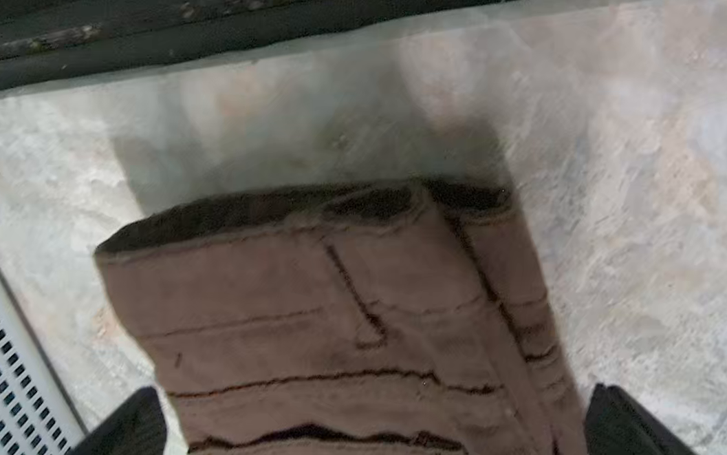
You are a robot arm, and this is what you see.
Prompt: Please tell me the depth of the point at (576, 199) as seen from the camera. Measure in inches.
Response: 5.3 inches.

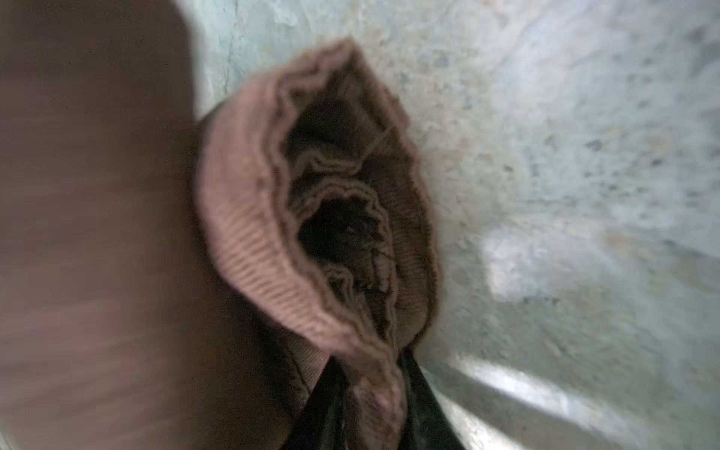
Prompt: Please tell me the depth of the point at (245, 57) as seen from the camera. Measure in inches.
Response: 4.3 inches.

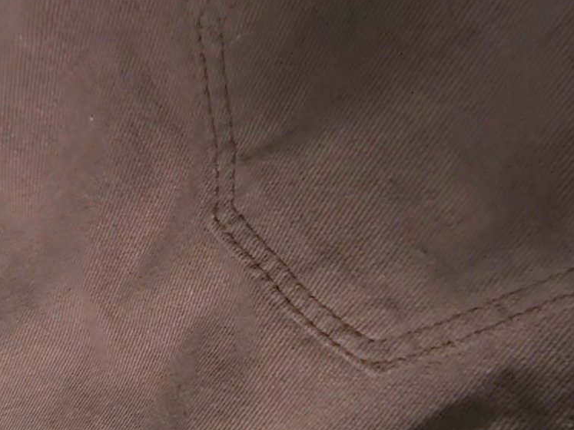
Prompt: Please tell me the depth of the back pocket at (519, 117) as seen from the camera. Measure in inches.
Response: 5.0 inches.

